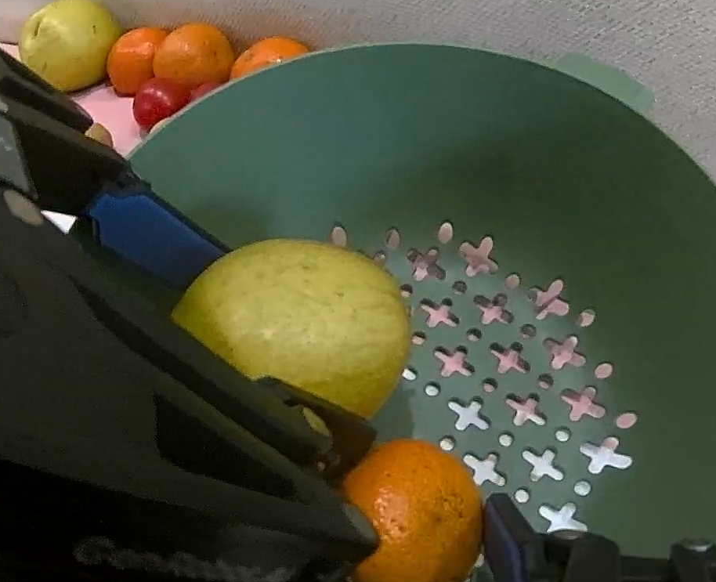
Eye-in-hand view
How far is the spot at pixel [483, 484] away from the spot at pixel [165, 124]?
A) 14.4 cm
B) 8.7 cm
A
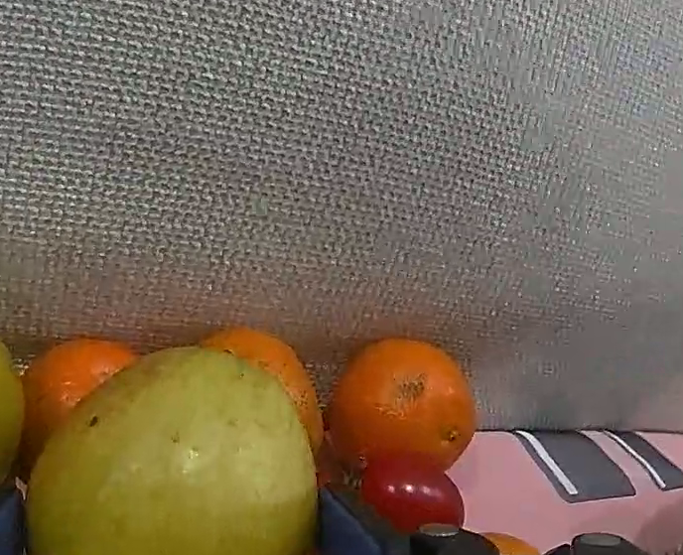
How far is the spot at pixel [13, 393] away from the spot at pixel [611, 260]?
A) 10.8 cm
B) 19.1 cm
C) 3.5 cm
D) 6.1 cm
B
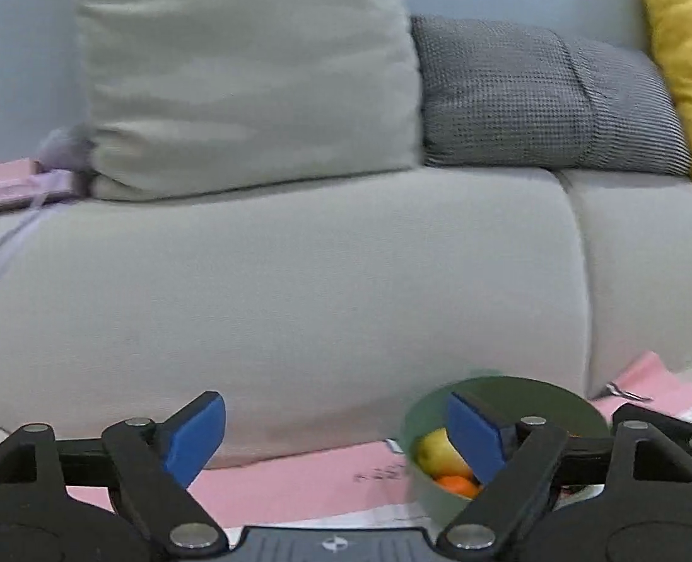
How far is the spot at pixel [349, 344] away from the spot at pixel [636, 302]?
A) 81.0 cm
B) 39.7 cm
B
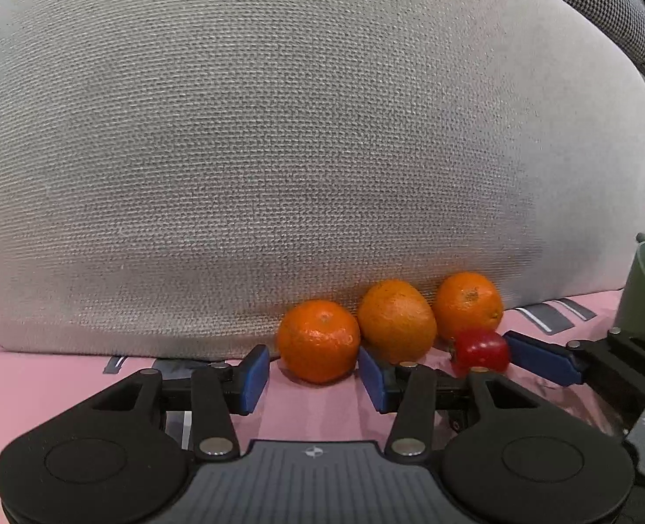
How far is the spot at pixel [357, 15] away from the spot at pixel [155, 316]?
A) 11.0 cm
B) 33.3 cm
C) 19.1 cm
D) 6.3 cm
C
